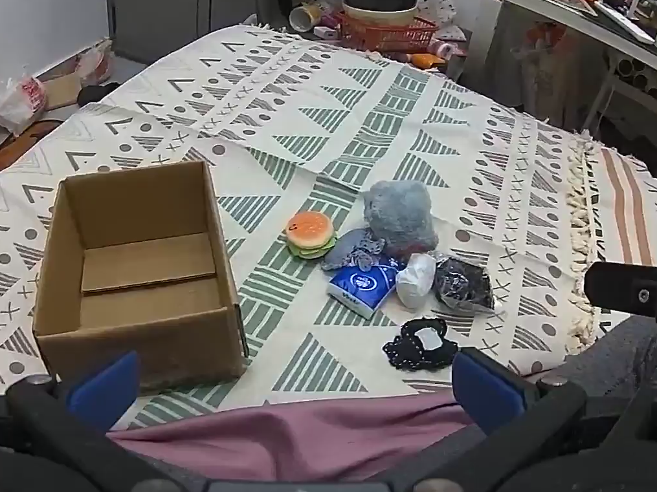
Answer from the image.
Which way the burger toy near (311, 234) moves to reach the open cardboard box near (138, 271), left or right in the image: left.
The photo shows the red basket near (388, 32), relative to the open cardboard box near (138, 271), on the right.
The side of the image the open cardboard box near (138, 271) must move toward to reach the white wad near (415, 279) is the right.
